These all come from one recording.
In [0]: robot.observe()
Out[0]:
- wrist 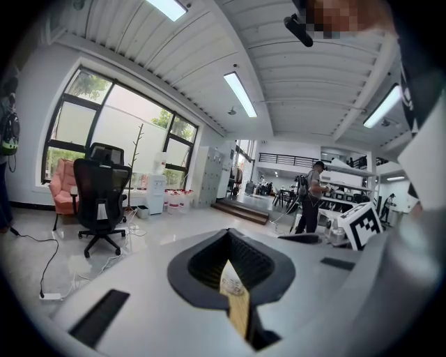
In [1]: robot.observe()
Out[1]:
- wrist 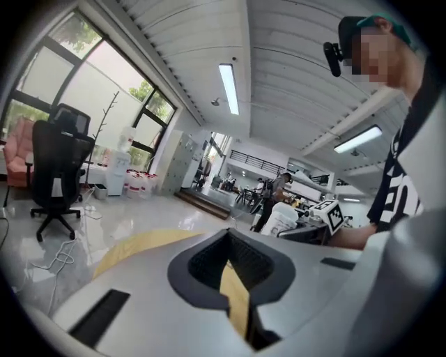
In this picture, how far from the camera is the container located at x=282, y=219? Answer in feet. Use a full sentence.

From where the picture was taken, the container located at x=282, y=219 is about 0.7ft away.

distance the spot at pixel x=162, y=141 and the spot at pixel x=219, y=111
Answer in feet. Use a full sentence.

The 3D distance between the spot at pixel x=162, y=141 and the spot at pixel x=219, y=111 comes to 6.3ft.

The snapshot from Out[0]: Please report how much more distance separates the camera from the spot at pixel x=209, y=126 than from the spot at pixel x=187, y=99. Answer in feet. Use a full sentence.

Along the optical axis, the spot at pixel x=209, y=126 is offset behind the spot at pixel x=187, y=99 by 3.5ft.

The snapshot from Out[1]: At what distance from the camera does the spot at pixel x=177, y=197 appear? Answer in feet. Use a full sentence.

The depth of the spot at pixel x=177, y=197 is 10.4ft.

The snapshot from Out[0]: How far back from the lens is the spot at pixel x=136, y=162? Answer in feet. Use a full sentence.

The estimated depth of the spot at pixel x=136, y=162 from the camera is 6.5ft.

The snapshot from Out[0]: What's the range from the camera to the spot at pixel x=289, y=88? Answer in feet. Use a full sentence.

The camera's distance to the spot at pixel x=289, y=88 comes out to 4.7ft.

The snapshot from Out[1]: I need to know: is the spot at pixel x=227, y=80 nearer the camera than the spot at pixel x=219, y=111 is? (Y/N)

Y

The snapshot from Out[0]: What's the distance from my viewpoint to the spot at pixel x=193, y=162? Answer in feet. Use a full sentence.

The spot at pixel x=193, y=162 sits 10.6ft from the camera.

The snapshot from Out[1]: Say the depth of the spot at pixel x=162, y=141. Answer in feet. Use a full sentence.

The picture puts the spot at pixel x=162, y=141 at a depth of 9.0ft.

